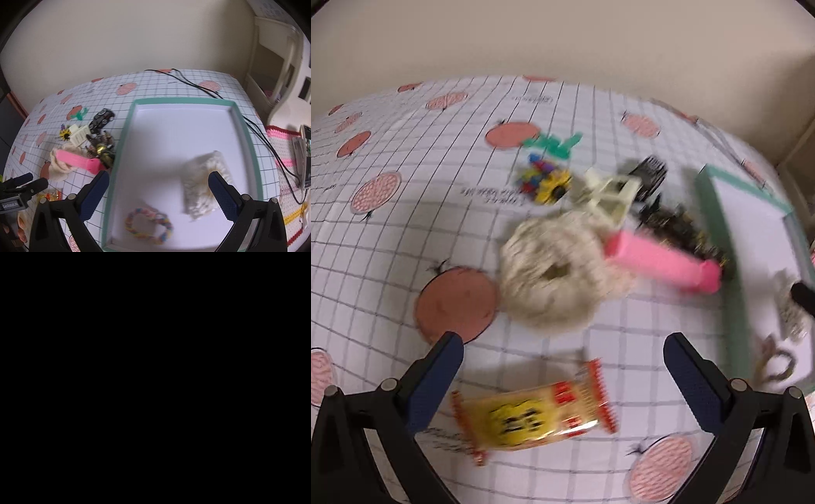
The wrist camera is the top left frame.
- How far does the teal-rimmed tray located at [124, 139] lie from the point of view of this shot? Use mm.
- Roughly 208 mm.
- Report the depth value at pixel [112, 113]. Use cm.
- Roughly 26.5 cm.
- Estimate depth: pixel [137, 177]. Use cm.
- Maybe 18.6 cm.
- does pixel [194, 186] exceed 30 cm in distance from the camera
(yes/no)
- No
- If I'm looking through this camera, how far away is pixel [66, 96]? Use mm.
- That's 428 mm.
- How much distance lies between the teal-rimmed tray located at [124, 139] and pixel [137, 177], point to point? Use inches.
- The distance is about 2.8 in.
